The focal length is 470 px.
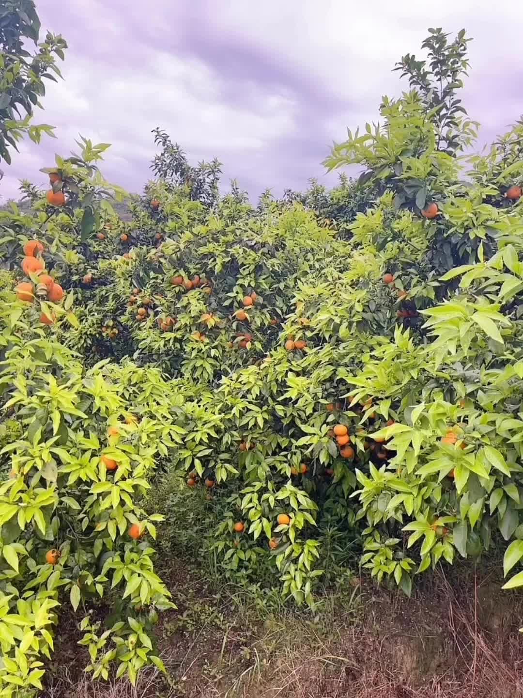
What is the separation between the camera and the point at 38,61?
1912 millimetres

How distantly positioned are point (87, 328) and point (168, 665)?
10.2 ft

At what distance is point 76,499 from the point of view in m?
1.92

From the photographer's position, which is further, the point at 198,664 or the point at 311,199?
the point at 311,199

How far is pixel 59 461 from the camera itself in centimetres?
182

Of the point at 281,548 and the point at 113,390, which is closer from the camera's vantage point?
the point at 113,390

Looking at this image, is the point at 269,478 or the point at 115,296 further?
the point at 115,296

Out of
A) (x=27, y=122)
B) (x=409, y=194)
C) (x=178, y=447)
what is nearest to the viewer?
(x=27, y=122)

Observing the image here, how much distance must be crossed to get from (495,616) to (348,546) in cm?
78

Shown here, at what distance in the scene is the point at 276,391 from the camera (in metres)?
2.65

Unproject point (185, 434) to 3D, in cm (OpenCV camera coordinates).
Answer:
(-42, 48, 260)

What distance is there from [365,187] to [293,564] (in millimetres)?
2036

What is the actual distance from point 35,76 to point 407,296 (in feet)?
6.45

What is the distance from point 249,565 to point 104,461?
134cm

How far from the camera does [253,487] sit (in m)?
2.53

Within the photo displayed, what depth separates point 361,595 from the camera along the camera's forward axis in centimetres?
251

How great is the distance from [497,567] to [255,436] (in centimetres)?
142

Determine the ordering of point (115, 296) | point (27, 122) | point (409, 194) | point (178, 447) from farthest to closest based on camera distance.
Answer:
point (115, 296) → point (178, 447) → point (409, 194) → point (27, 122)

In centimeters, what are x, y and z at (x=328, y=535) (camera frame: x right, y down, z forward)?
(38, 106, 266)

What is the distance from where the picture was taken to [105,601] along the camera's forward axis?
2432mm

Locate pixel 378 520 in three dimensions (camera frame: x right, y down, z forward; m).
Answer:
(0.51, 0.75, 2.04)

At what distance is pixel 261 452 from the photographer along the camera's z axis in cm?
257

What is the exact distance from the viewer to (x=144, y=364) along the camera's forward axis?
12.8 ft
